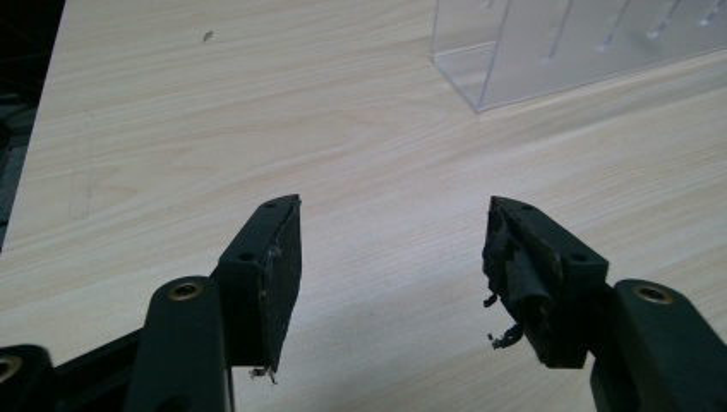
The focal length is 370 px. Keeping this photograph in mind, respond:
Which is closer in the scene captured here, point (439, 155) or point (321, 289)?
point (321, 289)

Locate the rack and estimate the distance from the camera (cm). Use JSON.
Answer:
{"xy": [556, 52], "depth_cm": 20.9}

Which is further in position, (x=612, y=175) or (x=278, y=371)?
(x=612, y=175)

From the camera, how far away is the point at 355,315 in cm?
15.2

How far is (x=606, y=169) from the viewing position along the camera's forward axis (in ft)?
0.66

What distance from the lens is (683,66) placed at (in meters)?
0.26

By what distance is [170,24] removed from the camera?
12.04 inches

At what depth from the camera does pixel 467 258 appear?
16.8 centimetres

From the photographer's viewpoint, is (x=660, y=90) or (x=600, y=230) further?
(x=660, y=90)

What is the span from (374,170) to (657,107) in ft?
0.61

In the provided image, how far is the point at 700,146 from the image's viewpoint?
0.21 meters

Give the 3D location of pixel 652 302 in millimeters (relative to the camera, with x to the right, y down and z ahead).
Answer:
(49, 16, 63)

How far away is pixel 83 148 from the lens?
0.22m

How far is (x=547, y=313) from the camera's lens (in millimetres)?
75

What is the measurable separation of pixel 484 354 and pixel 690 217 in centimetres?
13.0

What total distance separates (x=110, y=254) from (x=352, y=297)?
0.12 meters

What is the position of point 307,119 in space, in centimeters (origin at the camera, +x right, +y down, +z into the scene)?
(-3.4, -5.3, 22.8)

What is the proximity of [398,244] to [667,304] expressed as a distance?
116 millimetres
